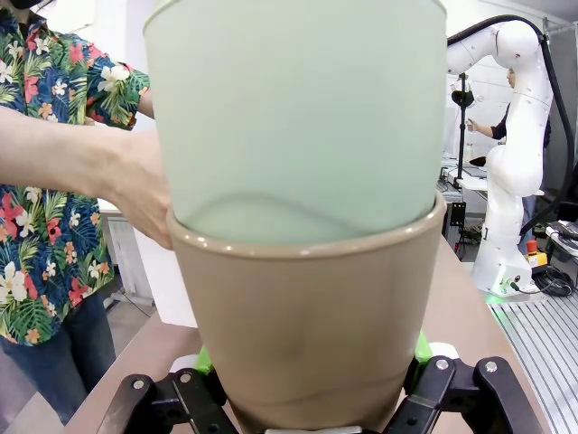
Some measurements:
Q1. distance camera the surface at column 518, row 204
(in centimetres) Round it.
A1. 72 centimetres.

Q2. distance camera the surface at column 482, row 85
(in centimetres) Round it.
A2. 312 centimetres.

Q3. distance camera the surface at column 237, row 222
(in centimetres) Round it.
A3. 7 centimetres.

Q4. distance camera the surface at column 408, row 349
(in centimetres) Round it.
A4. 9 centimetres.

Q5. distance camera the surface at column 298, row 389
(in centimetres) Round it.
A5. 8 centimetres.

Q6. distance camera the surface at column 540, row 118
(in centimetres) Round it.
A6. 60 centimetres.

